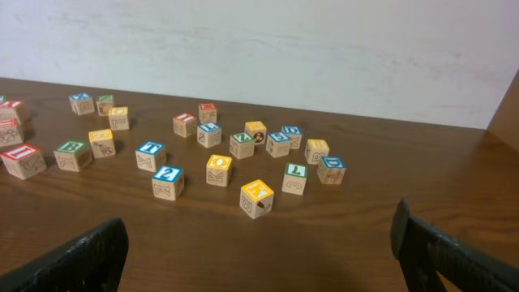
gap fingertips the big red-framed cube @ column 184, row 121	0.382 meters
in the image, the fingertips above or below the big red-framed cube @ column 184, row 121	below
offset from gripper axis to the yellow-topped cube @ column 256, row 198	left 0.002 meters, down 0.112 meters
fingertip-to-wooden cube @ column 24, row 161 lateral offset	left 0.294 meters
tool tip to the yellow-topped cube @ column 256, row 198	0.212 meters
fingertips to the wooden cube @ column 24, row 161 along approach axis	0.215 meters
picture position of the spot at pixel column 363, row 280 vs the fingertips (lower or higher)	lower
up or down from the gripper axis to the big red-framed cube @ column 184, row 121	down
